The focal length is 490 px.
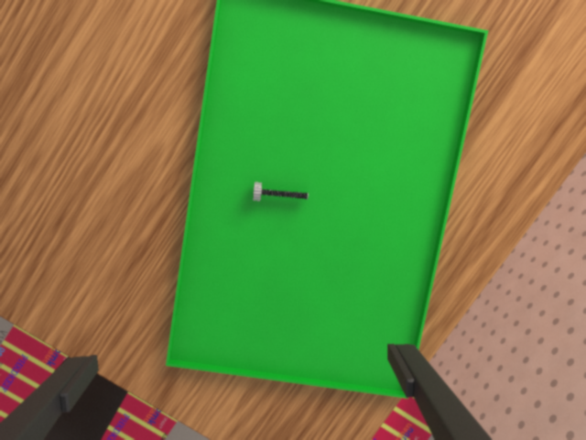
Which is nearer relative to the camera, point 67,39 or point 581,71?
point 67,39

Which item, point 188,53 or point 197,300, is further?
point 197,300

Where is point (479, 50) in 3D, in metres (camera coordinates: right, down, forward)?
(0.141, -0.128, 0.369)

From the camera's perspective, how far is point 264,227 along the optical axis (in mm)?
385

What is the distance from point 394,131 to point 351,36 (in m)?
0.079

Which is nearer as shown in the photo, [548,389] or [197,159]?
[197,159]

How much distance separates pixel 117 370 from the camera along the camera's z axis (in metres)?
0.400

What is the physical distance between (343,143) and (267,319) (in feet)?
0.505

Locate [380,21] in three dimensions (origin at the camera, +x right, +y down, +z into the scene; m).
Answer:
(0.066, -0.149, 0.366)

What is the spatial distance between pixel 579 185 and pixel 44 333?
1002 millimetres

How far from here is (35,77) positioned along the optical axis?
362 millimetres

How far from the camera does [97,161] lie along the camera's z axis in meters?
0.374

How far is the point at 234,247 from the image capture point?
38.6 cm

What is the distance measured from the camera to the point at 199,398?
407mm

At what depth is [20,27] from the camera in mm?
356

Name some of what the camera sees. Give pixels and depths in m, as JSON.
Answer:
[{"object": "tray", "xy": [361, 169], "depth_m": 0.382}, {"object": "bolt", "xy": [276, 192], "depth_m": 0.373}]

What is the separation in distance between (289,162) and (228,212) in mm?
62

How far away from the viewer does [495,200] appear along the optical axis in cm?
39.4
